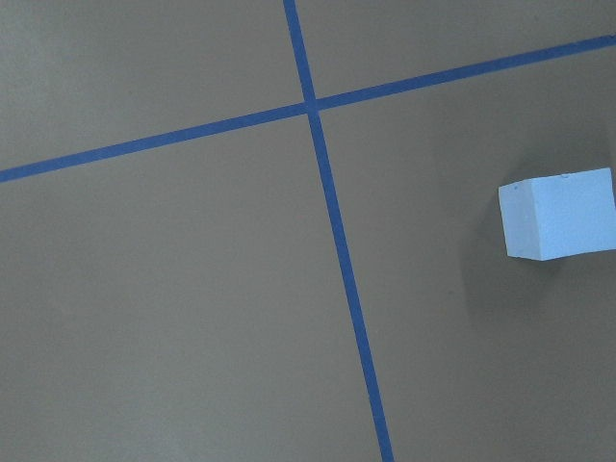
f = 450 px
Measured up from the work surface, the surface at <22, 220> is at 0.0 centimetres.
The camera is 38.9 centimetres above the work surface.
